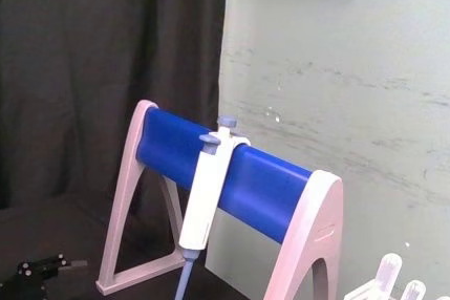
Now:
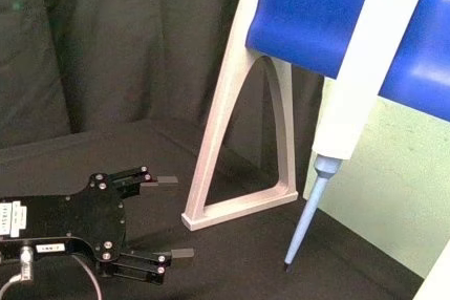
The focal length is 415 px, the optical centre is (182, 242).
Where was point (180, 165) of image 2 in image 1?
[97, 236]
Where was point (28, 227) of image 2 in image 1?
out of view
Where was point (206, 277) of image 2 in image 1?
out of view
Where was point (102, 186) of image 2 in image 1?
[28, 272]
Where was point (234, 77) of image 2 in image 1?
[128, 180]
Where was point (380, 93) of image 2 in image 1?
[218, 206]
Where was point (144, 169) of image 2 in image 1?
[61, 256]
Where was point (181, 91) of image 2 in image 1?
[96, 169]
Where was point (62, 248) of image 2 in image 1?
out of view
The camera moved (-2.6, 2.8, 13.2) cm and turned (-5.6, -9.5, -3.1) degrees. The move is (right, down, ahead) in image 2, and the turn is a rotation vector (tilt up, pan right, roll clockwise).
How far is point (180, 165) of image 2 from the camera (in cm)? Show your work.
Same point in image 1: (97, 236)
Lens distortion: small
Without the rotation = (97, 236) rotated by (5.6, 9.5, 3.1) degrees = (168, 193)
Parallax in y = 193 − 165 = 28 px
Pixels from centre = 193 − 242 = -49 px
Depth = (focal length × move down − pixels from centre × move ahead) ÷ parallax = (415 × 2.8 − (-49) × 13.2) ÷ 28 = (1162 − (-646.8)) ÷ 28 = 1808.8 ÷ 28 = 64.6 cm
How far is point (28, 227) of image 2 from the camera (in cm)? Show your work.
Same point in image 1: out of view, so can't triangulate
Depth by eye ≈ 31.2 cm
